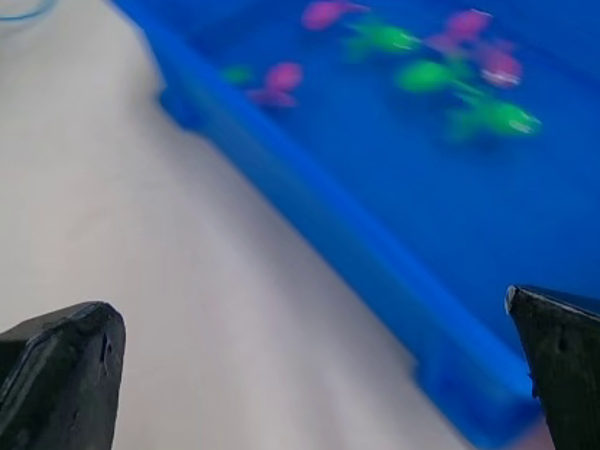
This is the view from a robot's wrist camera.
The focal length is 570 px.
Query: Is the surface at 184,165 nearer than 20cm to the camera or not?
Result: no
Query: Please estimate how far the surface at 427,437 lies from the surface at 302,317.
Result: 7.8cm
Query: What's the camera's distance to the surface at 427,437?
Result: 22.9cm
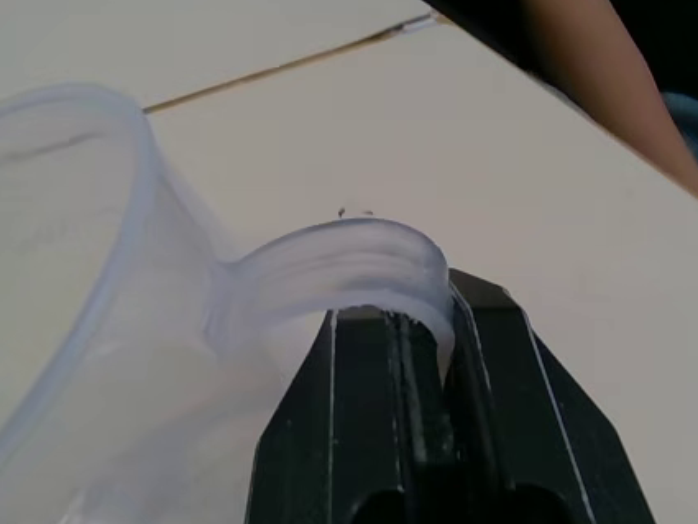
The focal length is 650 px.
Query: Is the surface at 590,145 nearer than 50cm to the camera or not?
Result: yes
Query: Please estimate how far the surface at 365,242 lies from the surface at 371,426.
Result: 3.0cm
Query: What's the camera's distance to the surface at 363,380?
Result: 6.7cm
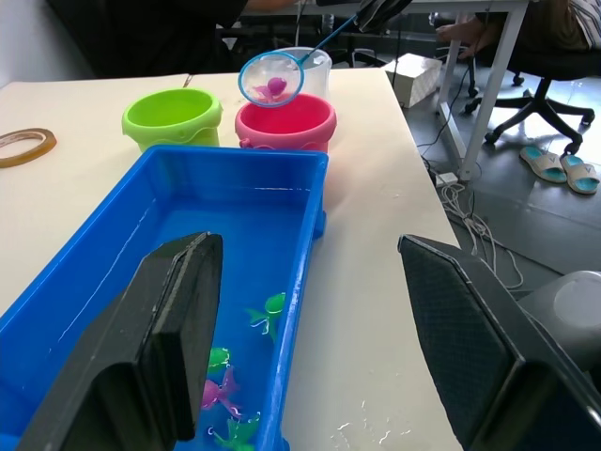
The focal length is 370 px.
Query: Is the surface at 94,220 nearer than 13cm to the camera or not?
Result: no
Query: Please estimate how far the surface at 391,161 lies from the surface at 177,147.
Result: 27.7cm
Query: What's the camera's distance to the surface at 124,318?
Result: 5.9cm
